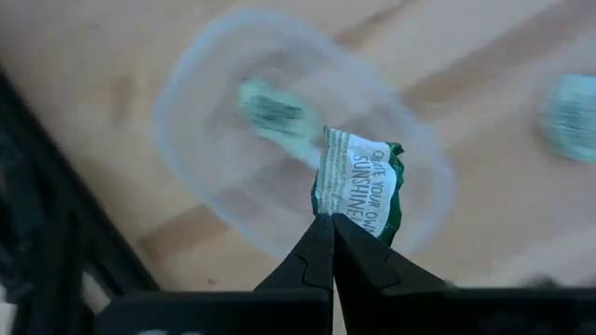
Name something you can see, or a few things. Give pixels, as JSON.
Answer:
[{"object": "clear round bowl", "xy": [186, 102]}]

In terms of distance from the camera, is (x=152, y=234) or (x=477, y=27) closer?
(x=477, y=27)

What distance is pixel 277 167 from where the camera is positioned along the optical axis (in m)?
0.196

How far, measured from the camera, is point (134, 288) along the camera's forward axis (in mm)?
191

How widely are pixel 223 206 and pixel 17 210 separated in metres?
0.113

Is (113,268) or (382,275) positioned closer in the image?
(382,275)

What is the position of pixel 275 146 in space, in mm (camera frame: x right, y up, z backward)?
(-16, 16, -194)

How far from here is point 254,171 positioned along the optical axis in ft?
0.646

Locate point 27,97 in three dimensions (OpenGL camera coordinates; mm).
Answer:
(-173, 47, -189)

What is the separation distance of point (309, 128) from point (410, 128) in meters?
0.064

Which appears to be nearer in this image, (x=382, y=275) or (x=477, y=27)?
(x=382, y=275)

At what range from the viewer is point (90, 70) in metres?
0.185

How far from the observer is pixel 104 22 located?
0.180 m

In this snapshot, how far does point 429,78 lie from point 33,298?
0.249 meters

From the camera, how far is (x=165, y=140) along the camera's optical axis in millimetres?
194

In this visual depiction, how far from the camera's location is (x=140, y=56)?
0.183 meters

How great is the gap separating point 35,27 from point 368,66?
0.203 meters

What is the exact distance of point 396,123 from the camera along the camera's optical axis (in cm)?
19.0
